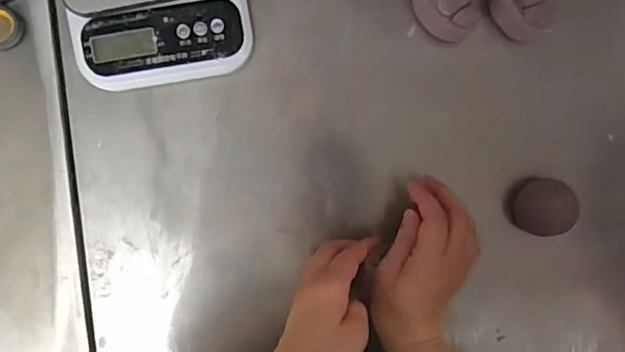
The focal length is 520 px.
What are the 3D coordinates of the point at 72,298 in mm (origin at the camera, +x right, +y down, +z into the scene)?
(-216, 112, 479)

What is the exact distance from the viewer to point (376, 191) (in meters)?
0.472

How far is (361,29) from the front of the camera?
0.469m

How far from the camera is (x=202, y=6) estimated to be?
0.448m

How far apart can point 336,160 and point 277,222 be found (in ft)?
0.258

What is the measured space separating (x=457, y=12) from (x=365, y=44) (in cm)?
8.4

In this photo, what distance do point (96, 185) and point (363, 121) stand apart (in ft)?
0.809

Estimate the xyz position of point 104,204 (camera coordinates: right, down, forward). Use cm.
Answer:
(-18.7, 2.7, 48.2)

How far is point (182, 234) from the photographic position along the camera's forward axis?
480mm

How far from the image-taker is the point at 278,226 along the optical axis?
479 mm

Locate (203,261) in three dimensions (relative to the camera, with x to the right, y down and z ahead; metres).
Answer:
(-0.100, 0.079, 0.482)

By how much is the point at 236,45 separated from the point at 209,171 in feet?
0.369

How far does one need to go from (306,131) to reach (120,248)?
0.201m

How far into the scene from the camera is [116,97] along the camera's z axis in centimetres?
47.2

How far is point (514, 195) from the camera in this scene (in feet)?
1.537

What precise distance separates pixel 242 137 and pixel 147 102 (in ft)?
0.286

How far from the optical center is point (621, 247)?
0.487 m

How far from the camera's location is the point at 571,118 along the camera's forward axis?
45.8 cm
